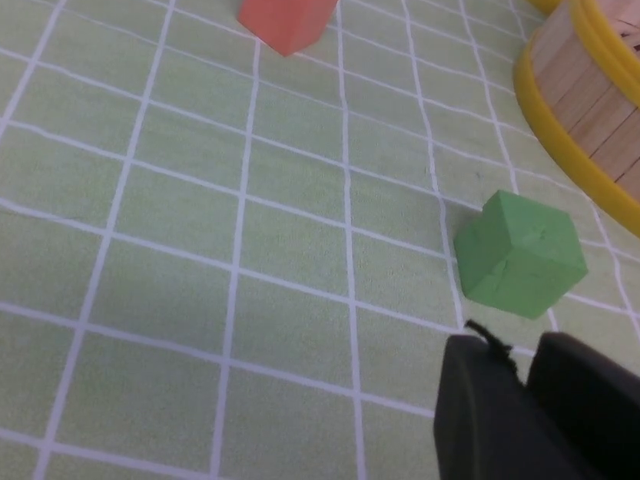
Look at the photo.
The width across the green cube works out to 5.3 cm.
